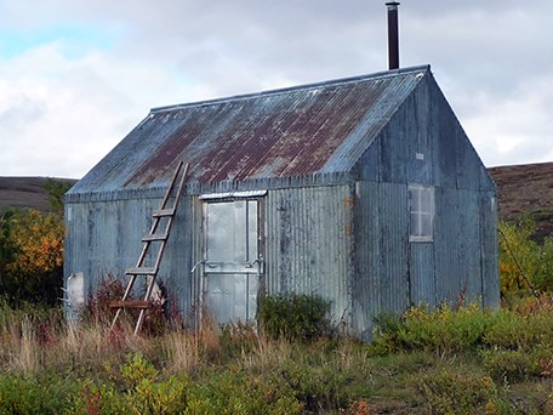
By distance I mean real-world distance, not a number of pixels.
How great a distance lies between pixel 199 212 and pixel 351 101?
3219 millimetres

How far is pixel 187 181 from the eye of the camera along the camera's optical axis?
49.1 feet

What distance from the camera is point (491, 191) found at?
16558 mm

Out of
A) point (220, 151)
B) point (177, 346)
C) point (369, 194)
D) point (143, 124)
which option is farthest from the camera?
point (143, 124)

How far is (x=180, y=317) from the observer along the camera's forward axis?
47.4 feet

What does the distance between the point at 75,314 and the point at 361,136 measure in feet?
22.0

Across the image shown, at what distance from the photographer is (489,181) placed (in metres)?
16.5

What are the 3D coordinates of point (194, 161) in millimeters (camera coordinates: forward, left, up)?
(15549, 1444, 801)

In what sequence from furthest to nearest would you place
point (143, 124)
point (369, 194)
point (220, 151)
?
point (143, 124), point (220, 151), point (369, 194)

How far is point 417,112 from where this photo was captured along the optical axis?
569 inches

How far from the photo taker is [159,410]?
6.54m

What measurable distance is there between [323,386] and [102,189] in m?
9.41

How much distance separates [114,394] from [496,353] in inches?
163

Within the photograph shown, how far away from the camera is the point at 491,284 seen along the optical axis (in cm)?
1610

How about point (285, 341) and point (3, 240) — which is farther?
point (3, 240)

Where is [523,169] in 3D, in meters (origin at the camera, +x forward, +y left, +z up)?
(59.24, -16.60, 2.57)

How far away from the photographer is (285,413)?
687 cm

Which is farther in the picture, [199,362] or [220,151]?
[220,151]

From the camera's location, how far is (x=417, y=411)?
7.66m

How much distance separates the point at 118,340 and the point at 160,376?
2.56 meters

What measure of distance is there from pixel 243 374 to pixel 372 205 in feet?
17.9

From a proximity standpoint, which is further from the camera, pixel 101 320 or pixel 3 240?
pixel 3 240

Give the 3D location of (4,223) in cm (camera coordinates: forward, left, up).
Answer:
(1954, 605, -36)
